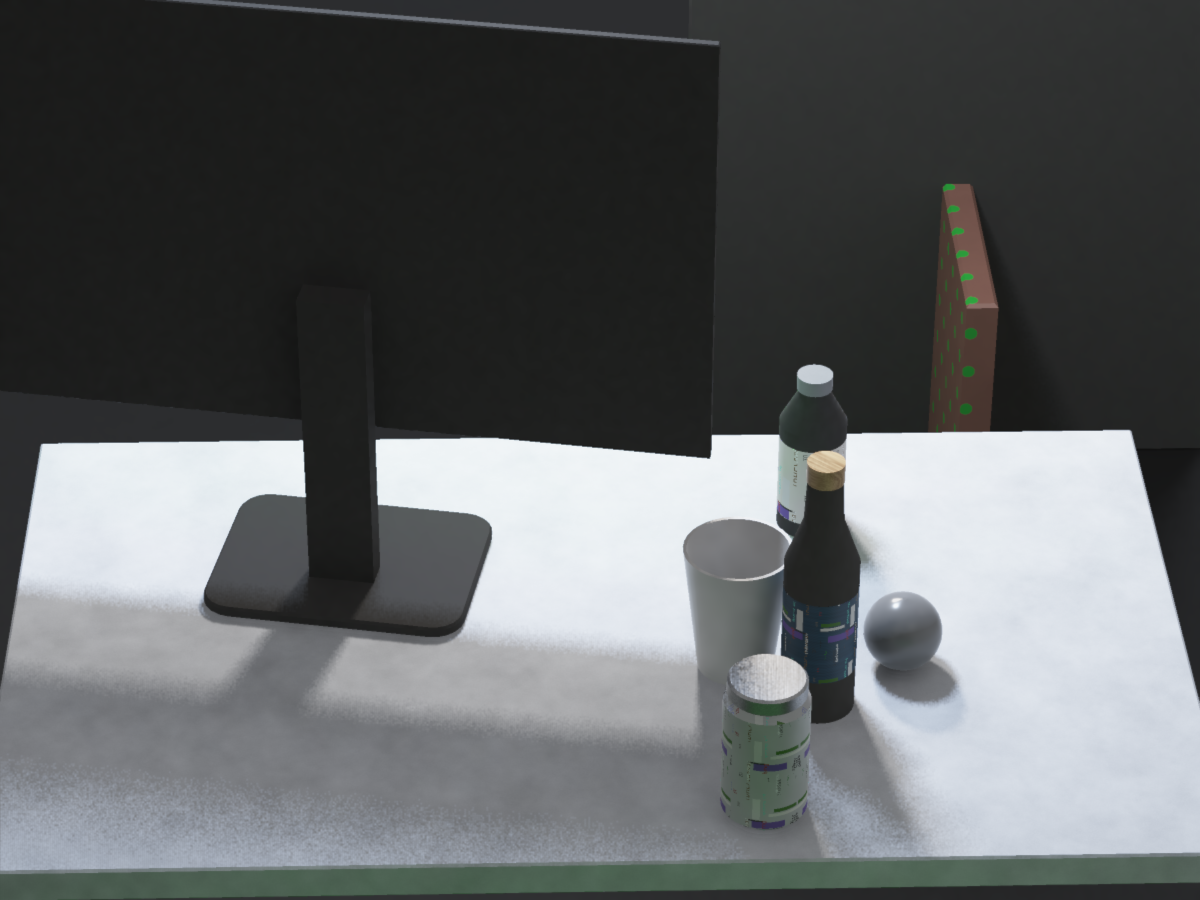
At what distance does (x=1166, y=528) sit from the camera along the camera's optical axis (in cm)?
470.3

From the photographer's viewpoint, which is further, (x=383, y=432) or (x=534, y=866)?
(x=383, y=432)

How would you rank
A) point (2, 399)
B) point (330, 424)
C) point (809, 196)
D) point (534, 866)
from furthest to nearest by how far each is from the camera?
point (2, 399) > point (809, 196) > point (330, 424) > point (534, 866)

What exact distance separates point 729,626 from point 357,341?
1.224ft

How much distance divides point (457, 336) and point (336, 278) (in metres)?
0.11

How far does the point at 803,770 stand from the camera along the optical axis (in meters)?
2.97

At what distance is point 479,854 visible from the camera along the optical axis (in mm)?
2965

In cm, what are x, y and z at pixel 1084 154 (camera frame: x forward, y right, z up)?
(460.3, 57.2, 34.9)

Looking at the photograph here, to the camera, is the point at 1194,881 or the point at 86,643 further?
the point at 86,643

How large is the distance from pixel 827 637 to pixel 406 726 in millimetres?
342

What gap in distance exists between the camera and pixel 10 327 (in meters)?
3.19

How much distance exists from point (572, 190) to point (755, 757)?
0.46 m

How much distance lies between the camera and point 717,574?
10.357ft

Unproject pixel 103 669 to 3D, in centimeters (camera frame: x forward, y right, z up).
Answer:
(315.7, -40.2, -17.8)

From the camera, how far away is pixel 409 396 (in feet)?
10.37

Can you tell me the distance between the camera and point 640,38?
2.95 meters

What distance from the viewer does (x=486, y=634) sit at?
125.88 inches

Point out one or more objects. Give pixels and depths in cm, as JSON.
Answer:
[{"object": "cup", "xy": [734, 590], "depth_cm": 307.3}, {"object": "bottle", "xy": [823, 592], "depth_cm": 302.8}]
